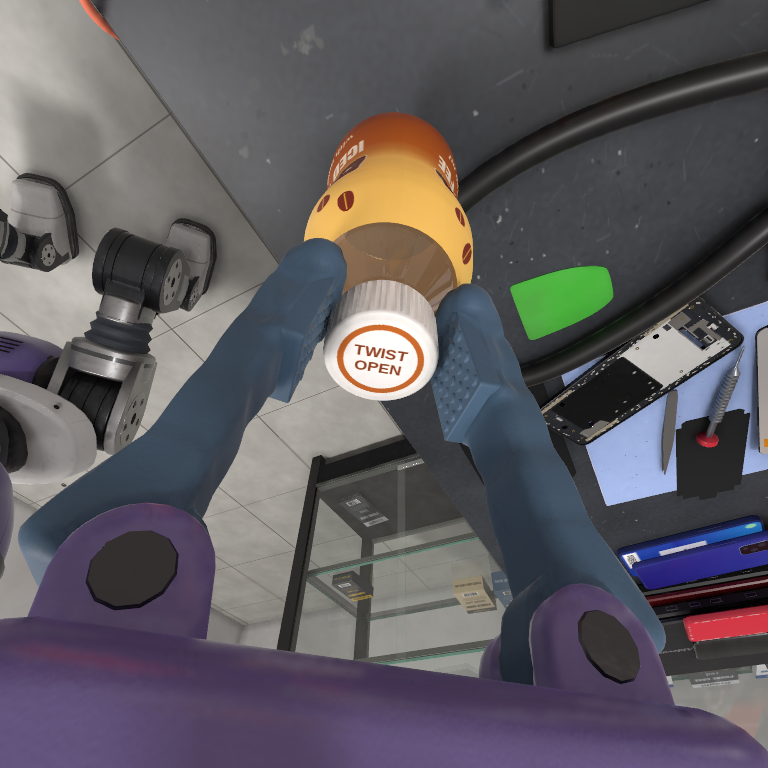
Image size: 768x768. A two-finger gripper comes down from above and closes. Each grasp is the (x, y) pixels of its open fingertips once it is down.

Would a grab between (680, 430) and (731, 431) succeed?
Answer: Yes

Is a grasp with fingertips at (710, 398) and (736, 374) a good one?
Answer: No

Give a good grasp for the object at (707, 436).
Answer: [[700, 396], [739, 393]]

